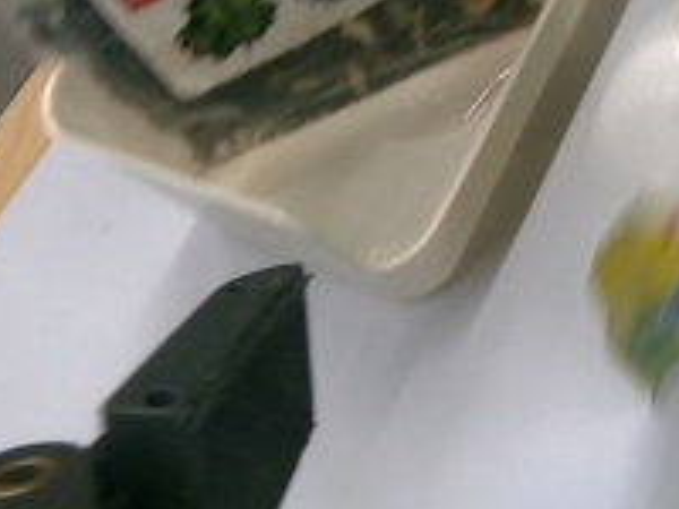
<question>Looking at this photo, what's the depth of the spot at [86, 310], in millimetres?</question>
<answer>Maybe 357 mm.</answer>
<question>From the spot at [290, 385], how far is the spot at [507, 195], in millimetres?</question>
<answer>Around 222 mm.</answer>
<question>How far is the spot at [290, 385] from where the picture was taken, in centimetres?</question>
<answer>It's roughly 9.4 cm from the lens.</answer>
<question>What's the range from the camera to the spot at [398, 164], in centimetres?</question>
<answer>Roughly 32.1 cm.</answer>
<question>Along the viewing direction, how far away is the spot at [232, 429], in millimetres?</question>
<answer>Estimated at 76 mm.</answer>
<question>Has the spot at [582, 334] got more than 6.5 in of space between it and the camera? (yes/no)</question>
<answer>yes</answer>
